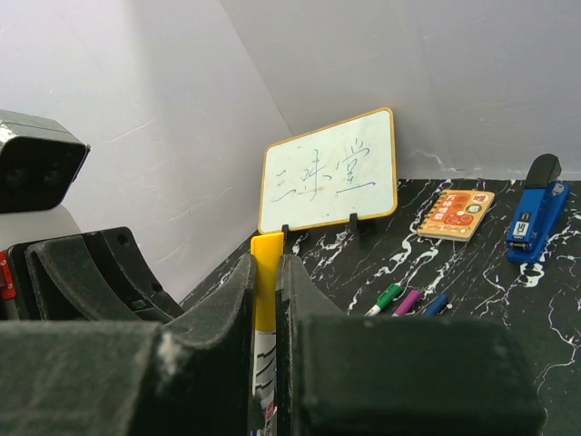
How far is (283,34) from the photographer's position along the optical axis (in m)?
0.71

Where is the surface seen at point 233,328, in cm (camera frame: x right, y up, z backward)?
(-1.2, -2.2, -7.3)

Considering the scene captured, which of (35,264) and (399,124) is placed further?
(399,124)

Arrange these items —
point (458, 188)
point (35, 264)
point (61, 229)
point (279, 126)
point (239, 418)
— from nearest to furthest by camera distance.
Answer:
point (239, 418) → point (35, 264) → point (61, 229) → point (458, 188) → point (279, 126)

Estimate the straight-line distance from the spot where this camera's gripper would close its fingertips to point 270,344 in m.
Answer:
0.04

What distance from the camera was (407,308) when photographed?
438 mm

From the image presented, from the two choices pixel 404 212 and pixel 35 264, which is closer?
pixel 35 264

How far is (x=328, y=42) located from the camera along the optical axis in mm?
654

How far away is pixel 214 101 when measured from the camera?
30.59 inches

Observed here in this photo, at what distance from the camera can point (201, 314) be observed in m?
0.08

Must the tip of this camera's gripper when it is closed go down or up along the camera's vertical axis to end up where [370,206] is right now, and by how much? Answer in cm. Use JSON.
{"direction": "up", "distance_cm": 4.2}

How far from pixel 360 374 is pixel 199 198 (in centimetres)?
77.8

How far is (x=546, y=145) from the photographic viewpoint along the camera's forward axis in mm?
503

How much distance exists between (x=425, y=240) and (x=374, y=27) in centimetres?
35.2

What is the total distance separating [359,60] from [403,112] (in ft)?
0.40

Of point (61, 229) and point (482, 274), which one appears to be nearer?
point (61, 229)

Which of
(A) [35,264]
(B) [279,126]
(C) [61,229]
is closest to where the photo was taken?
(A) [35,264]

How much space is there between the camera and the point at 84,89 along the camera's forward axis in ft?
2.07

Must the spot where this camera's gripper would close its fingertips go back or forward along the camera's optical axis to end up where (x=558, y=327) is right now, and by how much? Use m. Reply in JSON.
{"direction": "forward", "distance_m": 0.192}

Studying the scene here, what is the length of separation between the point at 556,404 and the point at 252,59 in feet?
2.63

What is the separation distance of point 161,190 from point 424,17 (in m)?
0.56

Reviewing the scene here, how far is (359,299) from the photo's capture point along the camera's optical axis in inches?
19.69

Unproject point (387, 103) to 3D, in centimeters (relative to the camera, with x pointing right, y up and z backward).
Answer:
(17.6, 21.7, -65.3)

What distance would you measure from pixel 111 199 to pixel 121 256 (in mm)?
561

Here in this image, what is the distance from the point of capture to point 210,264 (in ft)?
2.61

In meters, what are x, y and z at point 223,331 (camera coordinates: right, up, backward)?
(-0.013, -0.021, -0.069)

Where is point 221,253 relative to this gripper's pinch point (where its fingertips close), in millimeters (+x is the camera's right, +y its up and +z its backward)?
(-149, -57, -664)
